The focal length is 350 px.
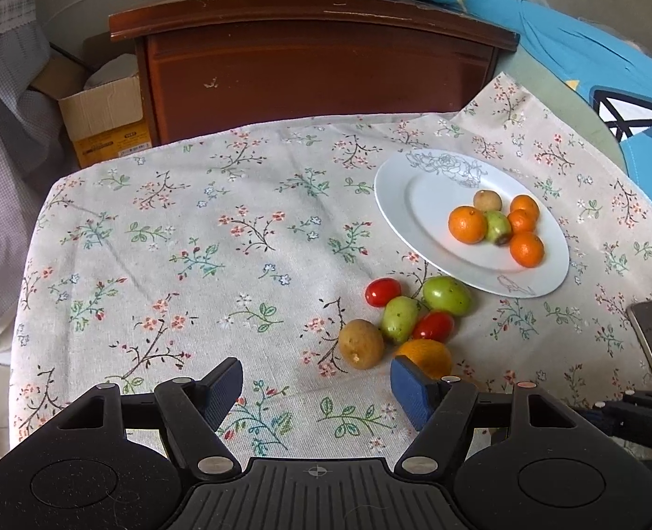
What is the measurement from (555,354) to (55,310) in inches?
14.81

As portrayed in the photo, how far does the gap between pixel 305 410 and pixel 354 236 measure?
0.478 ft

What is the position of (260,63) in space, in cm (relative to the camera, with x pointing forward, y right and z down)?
(31.3, -6.7, -20.9)

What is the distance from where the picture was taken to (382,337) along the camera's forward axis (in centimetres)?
19.9

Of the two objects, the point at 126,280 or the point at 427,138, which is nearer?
the point at 126,280

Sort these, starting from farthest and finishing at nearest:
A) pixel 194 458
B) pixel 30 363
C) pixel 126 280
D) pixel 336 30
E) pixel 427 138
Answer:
pixel 427 138
pixel 336 30
pixel 126 280
pixel 30 363
pixel 194 458

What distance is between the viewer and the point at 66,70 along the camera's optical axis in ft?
1.36

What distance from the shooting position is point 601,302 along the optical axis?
25.9 centimetres

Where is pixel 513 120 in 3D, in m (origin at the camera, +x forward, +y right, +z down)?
(0.402, 0.259, -0.201)

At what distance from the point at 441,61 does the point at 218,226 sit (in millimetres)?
343

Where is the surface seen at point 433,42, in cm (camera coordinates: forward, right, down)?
(34.8, 13.2, -27.2)

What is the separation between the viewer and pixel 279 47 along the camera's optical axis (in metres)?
0.31

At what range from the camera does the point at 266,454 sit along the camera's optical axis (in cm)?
16.3

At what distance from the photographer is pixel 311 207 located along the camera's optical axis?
11.52 inches

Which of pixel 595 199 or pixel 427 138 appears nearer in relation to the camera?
pixel 595 199

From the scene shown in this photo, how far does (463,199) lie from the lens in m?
0.33

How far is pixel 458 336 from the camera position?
22.2 centimetres

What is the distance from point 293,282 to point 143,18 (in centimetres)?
27.5

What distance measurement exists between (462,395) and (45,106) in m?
0.55

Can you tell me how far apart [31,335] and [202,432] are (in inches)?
8.40

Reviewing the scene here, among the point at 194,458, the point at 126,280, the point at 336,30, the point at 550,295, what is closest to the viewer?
the point at 194,458

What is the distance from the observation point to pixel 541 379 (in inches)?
8.03

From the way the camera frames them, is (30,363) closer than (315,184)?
Yes
